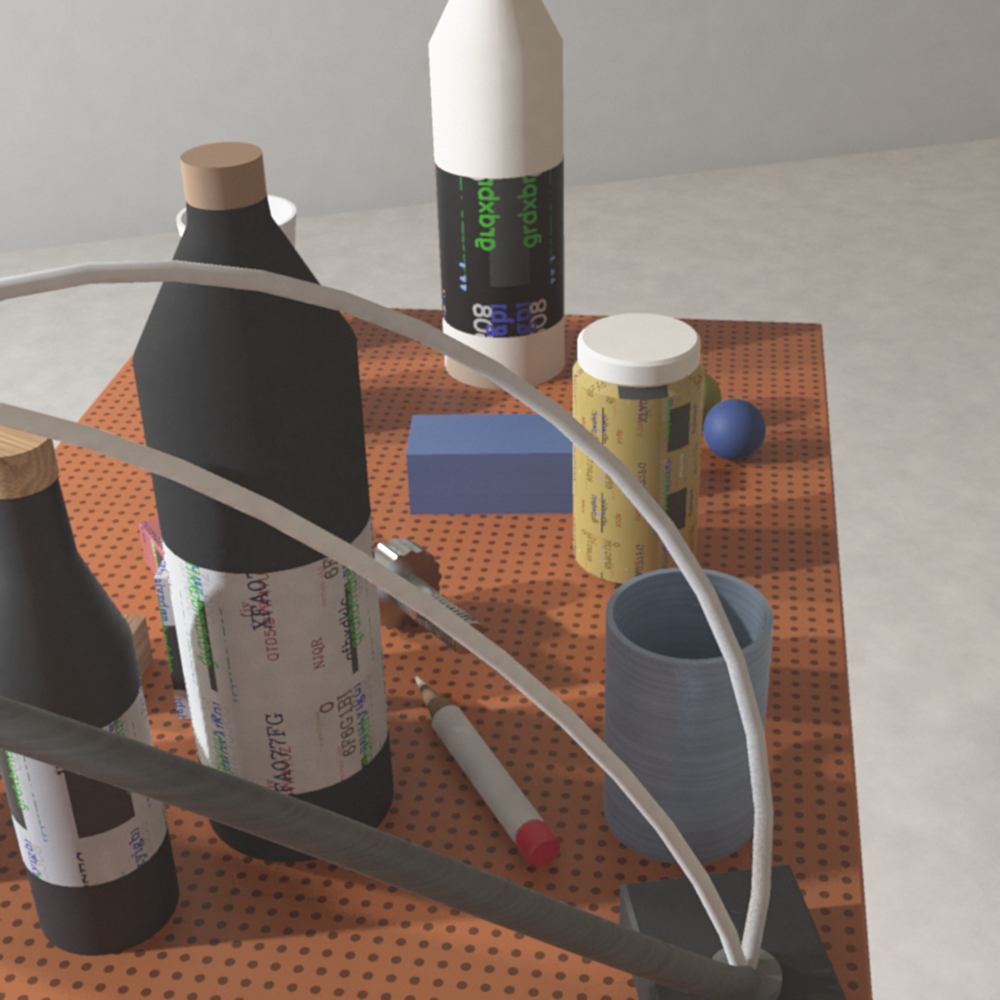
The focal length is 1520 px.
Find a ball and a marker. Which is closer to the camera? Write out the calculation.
Ball: at (734, 429), depth ≈ 95.8 cm
Marker: at (491, 780), depth ≈ 70.2 cm
Comparison: 70.2 < 95.8
Answer: marker
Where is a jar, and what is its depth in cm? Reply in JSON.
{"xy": [645, 429], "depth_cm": 80.3}
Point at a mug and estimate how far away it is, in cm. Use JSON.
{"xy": [682, 711], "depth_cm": 63.0}
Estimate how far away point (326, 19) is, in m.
3.228
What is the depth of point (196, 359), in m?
0.563
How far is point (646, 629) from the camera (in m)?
0.687
